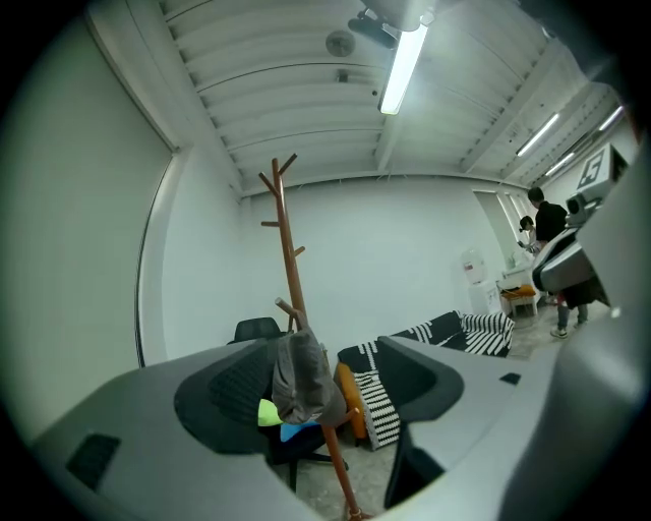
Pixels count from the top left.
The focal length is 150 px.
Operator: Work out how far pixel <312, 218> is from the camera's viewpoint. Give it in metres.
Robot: 2.099
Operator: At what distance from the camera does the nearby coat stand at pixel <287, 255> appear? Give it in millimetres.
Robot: 439
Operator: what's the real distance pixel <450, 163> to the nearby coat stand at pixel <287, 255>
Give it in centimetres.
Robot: 386.8
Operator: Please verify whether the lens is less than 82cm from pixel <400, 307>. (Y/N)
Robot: N
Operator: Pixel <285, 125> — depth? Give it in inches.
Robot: 55.9
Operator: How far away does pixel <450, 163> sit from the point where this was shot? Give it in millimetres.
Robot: 2372
